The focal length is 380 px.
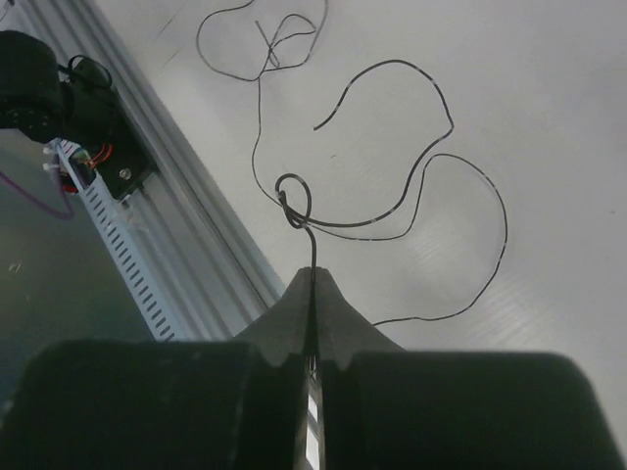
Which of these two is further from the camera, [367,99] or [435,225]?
[367,99]

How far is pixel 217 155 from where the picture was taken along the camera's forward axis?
0.430 m

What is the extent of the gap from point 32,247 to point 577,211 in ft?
2.117

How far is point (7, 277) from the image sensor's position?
0.524 meters

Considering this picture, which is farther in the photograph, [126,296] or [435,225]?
[126,296]

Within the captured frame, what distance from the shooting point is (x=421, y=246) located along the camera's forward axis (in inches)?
13.90

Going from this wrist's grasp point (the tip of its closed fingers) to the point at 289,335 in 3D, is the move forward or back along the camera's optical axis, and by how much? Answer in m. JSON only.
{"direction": "back", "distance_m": 0.066}

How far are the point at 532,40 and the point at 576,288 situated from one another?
221mm

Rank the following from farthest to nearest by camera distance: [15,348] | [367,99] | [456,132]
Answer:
1. [15,348]
2. [367,99]
3. [456,132]

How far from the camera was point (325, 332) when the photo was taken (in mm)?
86

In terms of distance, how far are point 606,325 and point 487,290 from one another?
3.66 inches

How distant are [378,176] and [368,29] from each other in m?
0.153

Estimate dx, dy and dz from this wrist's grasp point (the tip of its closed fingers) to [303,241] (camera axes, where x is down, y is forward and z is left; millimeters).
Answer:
(-11, 240, 13)

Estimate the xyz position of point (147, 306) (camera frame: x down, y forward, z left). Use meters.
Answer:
(0.085, 0.443, 0.199)

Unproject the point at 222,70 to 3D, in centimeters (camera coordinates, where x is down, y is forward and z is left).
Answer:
(-18.9, 43.7, 10.9)

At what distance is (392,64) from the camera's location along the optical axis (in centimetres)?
37.6

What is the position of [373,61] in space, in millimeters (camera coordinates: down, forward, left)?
(-175, 382, -57)

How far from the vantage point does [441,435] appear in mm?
28

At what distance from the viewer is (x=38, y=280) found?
1.667 feet

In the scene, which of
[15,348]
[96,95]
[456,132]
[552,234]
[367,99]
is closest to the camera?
[552,234]

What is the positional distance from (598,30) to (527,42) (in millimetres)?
53

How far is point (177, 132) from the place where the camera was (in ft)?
1.480

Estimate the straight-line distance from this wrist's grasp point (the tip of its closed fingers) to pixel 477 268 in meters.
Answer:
0.237

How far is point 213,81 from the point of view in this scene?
44.0 cm

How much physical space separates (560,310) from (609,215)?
0.087 metres

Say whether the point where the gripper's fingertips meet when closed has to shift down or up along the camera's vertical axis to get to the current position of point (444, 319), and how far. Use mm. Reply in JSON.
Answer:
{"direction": "down", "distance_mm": 59}
